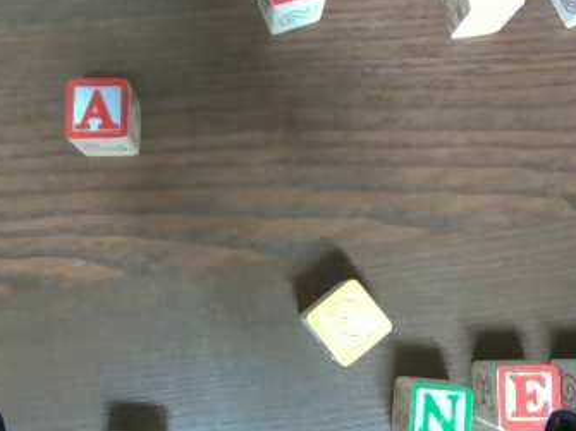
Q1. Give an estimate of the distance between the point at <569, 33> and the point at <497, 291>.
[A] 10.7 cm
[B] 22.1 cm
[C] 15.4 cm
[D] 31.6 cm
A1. [C]

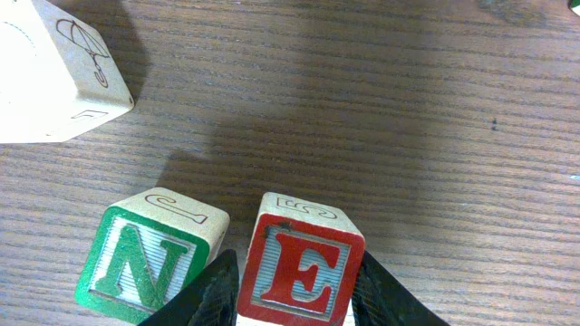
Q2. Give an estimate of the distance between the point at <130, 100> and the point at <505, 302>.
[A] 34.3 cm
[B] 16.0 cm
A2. [B]

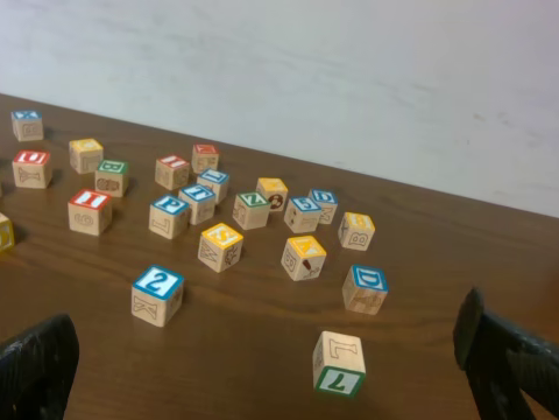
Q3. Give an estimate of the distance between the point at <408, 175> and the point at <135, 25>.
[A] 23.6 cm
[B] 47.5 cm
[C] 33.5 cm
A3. [B]

